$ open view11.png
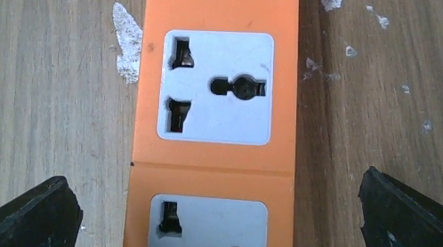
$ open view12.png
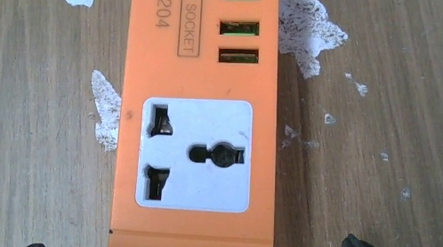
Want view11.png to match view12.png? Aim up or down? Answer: up
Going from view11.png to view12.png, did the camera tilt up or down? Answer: up
